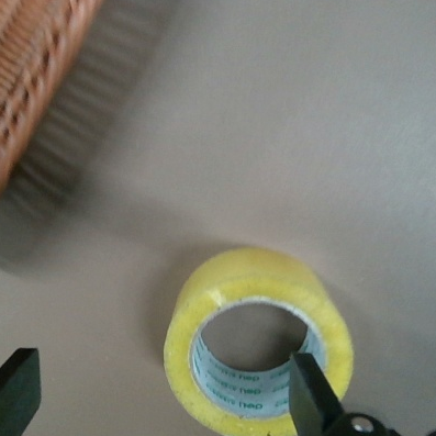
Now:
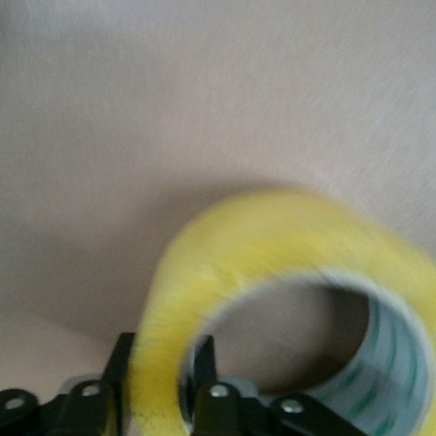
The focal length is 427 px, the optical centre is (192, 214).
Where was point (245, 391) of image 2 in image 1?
on the gripper
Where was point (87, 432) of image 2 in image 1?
on the gripper
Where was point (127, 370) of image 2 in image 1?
on the gripper
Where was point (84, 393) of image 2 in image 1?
on the gripper
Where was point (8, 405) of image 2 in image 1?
on the gripper
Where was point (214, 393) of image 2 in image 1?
on the gripper
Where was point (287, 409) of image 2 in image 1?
on the gripper
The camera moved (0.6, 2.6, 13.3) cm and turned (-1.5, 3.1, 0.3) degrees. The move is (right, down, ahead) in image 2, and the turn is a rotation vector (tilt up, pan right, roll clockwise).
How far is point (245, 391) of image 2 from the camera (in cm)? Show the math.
In image 1: it moves with the camera, so can't triangulate
Depth by eye ≈ 12.5 cm
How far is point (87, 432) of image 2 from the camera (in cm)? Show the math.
In image 1: it moves with the camera, so can't triangulate
Depth by eye ≈ 9.5 cm
